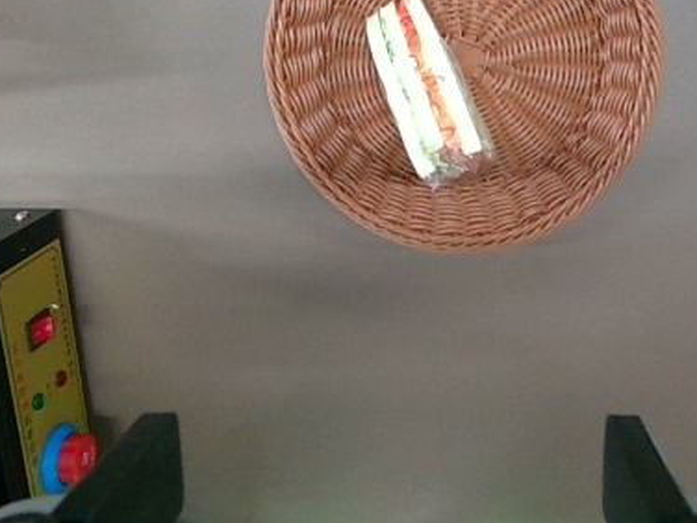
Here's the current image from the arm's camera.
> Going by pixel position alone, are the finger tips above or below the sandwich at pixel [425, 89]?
below
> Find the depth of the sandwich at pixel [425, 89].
49.4 centimetres
